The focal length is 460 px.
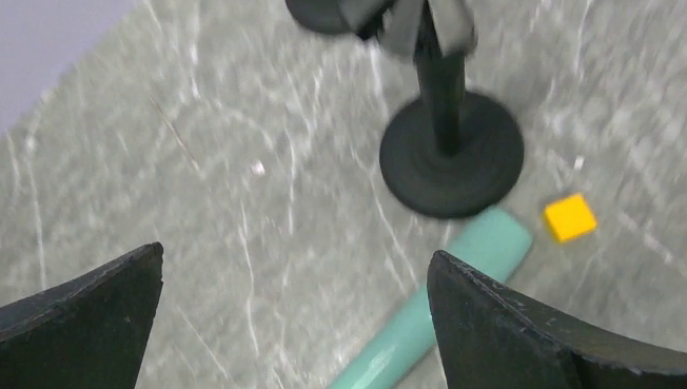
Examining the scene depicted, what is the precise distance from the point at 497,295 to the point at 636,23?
1.160ft

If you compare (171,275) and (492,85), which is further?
(171,275)

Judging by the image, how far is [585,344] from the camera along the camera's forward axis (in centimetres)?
7.7

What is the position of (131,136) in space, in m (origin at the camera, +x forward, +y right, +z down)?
(0.461, -0.222, -0.060)

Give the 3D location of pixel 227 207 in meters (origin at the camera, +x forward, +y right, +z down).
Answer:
(0.413, -0.107, 0.012)

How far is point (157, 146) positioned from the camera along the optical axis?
0.450 metres

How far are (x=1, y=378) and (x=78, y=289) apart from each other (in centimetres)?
3.2

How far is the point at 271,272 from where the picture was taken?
38.6 centimetres

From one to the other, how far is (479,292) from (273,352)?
29.7cm

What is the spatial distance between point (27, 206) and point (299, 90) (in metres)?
0.330

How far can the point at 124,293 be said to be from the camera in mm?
116

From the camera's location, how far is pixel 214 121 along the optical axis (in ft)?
1.439

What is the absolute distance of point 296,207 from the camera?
0.396 m

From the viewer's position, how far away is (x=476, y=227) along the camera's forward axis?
1.039ft

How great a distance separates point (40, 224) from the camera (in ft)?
1.526

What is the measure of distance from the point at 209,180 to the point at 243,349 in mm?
158

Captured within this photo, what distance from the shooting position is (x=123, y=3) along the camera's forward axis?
0.503m

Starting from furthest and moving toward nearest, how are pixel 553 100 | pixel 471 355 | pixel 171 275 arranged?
pixel 171 275
pixel 553 100
pixel 471 355

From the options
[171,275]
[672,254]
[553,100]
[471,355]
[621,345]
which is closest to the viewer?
[621,345]

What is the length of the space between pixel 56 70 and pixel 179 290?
31.3cm

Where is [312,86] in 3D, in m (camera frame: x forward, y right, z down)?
(0.421, -0.029, -0.099)

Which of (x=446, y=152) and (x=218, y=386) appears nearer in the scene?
(x=446, y=152)

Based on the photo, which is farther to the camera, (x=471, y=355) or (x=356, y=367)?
(x=356, y=367)
